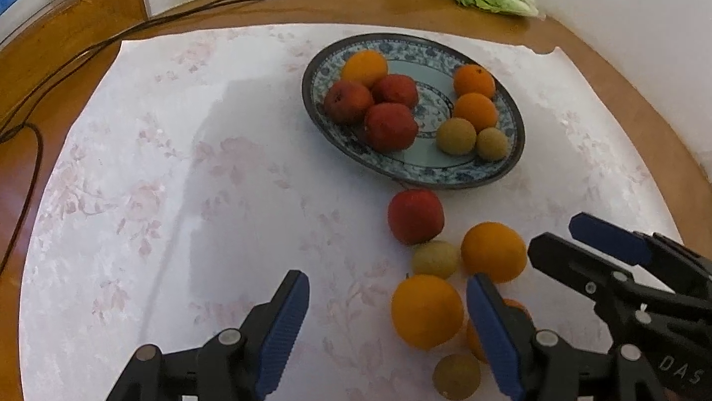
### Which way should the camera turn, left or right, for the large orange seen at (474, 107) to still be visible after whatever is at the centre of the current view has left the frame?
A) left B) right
B

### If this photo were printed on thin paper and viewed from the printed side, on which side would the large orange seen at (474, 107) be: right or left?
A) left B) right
B

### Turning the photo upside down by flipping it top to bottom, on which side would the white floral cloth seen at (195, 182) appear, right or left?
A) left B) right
A

